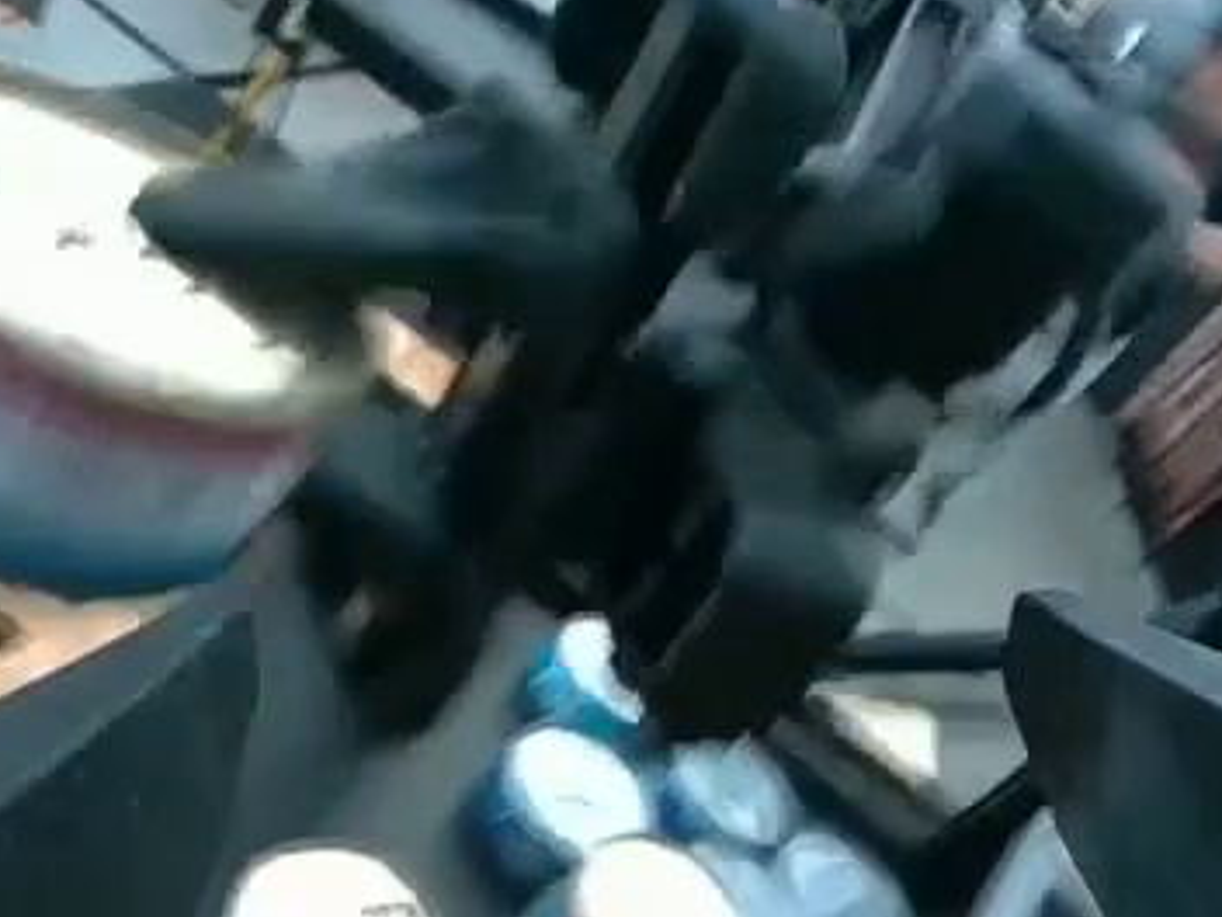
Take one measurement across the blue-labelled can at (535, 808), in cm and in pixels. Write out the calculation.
Physical span ~ 8.9 cm
Edge pixels: (477, 840), (624, 762)
Span in pixels = sqrt((624 - 477)**2 + (840 - 762)**2) = 166 px
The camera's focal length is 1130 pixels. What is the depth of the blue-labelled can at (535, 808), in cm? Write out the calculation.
Distance = focal length * physical span / span in pixels = 1130 * 8.9 / 166 = 60.6 cm
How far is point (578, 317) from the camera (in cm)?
20.8
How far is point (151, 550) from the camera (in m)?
0.16
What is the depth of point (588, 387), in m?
0.23
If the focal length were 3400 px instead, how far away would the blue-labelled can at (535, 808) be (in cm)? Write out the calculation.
Distance = focal length * physical span / span in pixels = 3400 * 8.9 / 166 = 182.3 cm
